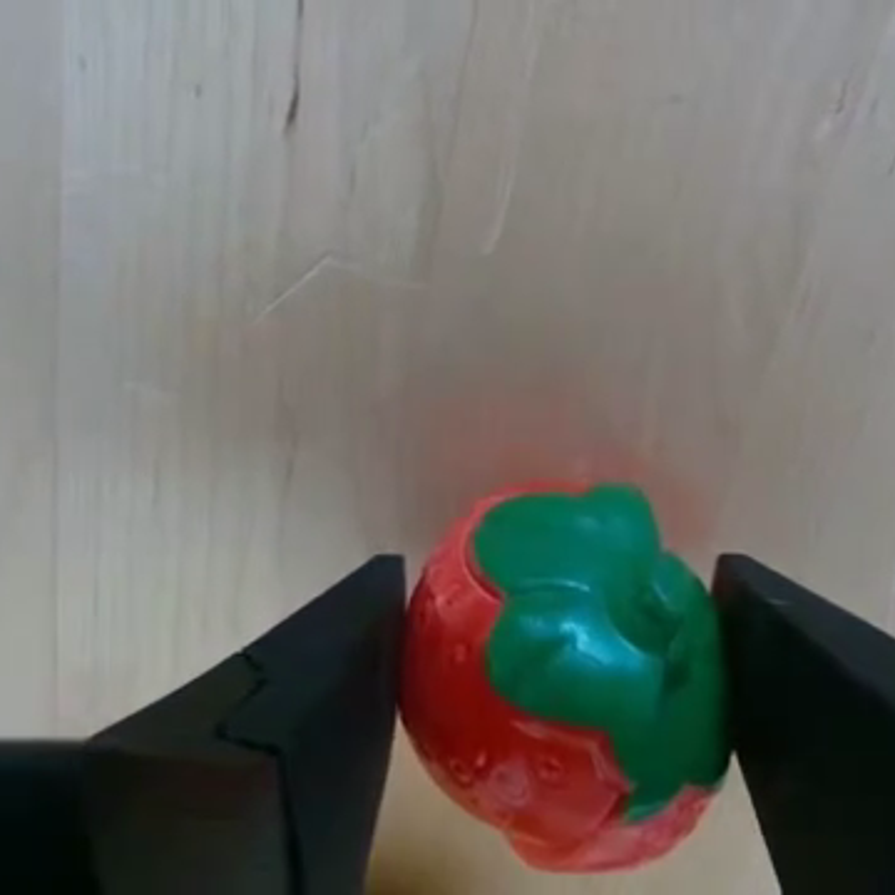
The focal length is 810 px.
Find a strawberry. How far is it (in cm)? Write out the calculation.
Location: (560, 699)
Edges: (402, 691), (722, 670)
Apparent size = sqrt((722 - 402)**2 + (691 - 670)**2) = 321 px
Physical size ~ 3.6 cm
Depth = focal length * physical size / apparent size = 810 * 3.6 / 321 = 9.1 cm
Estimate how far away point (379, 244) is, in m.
0.100
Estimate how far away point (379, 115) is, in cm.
9.4
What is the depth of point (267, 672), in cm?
7.1
